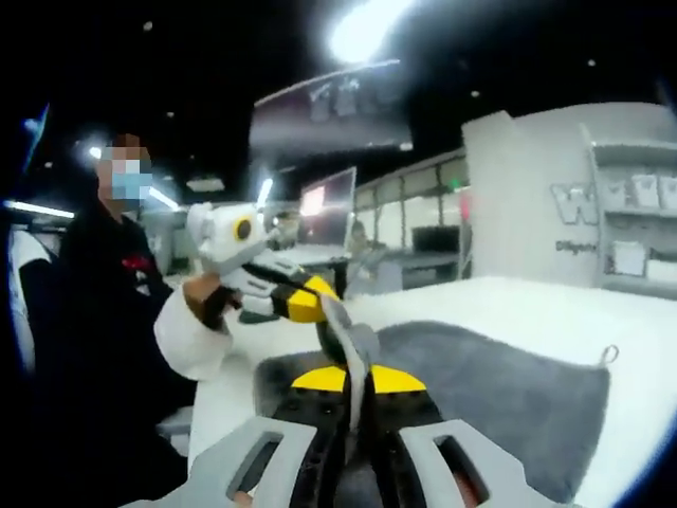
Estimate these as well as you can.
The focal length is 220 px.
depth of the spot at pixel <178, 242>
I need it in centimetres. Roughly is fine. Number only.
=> 345
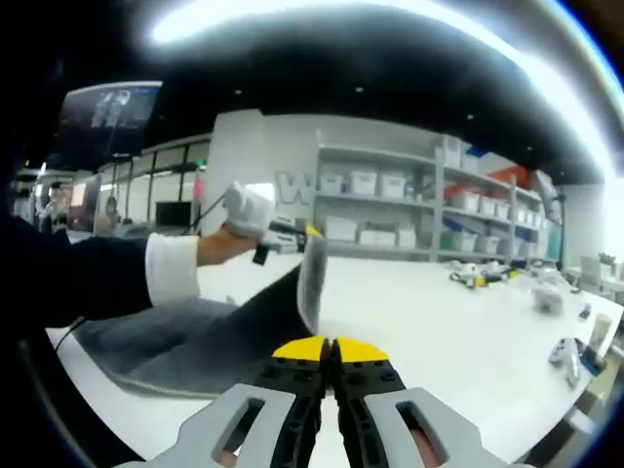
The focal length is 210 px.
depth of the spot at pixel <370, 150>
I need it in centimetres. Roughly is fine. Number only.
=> 220
